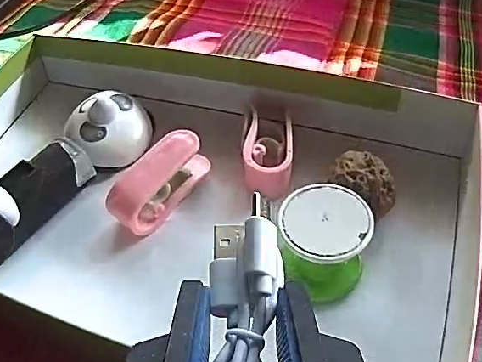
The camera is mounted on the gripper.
Which direction, right or left, is a sideways-moving arm going if it passes over the pink clip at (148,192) before the green-and-white spool?
Right
If a spotlight sweeping sideways lit the green-and-white spool first and then the pink clip, which way was it moving, right or left?
Left
